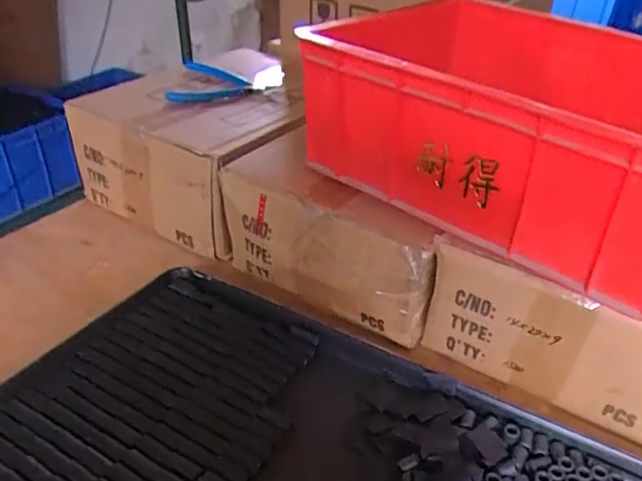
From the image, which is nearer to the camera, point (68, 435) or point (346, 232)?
point (68, 435)

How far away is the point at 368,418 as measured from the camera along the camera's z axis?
0.505 meters

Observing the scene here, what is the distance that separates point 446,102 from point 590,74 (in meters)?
0.239

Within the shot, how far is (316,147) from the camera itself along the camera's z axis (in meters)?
0.623

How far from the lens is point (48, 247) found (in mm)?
717

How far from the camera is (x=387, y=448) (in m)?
0.476

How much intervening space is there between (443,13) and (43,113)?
188.5cm

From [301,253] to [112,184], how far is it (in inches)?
12.00

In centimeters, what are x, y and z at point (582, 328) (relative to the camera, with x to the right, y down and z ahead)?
(22.6, 7.6, 46.4)

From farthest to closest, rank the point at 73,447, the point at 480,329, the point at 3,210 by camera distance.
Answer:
1. the point at 3,210
2. the point at 480,329
3. the point at 73,447

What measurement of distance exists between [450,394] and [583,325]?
13.9cm

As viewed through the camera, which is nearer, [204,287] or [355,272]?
[355,272]

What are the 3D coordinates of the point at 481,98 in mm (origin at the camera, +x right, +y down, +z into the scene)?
(128, -114, 446)

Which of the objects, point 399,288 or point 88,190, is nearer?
point 399,288

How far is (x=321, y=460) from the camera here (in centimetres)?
46.9

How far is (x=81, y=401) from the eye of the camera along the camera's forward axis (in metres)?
0.511

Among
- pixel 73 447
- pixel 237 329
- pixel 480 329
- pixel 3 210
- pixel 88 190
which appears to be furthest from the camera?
pixel 3 210

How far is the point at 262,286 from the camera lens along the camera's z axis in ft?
2.208

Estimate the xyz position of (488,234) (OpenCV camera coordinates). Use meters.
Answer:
(0.151, -0.005, 0.496)

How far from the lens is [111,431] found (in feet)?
1.604

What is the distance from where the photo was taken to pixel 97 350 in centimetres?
56.2

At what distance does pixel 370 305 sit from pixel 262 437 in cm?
16.8

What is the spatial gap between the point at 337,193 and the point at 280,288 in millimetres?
142
